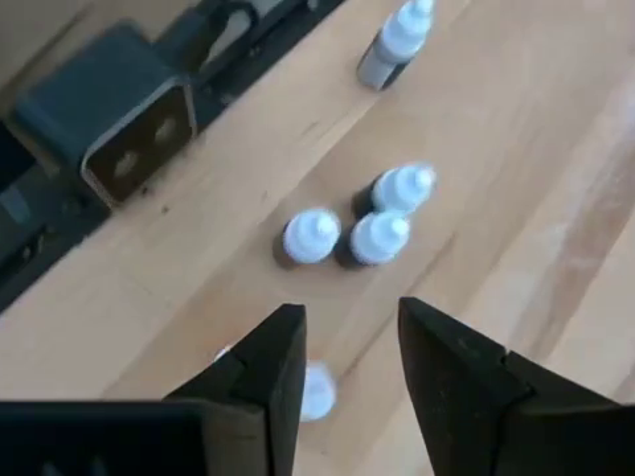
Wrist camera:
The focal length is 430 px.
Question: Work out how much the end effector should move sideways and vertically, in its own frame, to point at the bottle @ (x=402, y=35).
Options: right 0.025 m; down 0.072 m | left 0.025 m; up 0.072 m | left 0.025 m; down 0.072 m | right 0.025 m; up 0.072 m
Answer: right 0.025 m; up 0.072 m

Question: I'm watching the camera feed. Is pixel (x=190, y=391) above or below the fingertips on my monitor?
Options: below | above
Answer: below

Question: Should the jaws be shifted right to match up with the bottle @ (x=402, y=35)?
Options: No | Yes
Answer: Yes

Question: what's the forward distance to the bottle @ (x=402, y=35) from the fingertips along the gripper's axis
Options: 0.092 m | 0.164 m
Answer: 0.092 m

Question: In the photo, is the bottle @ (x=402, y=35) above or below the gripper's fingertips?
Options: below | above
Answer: above

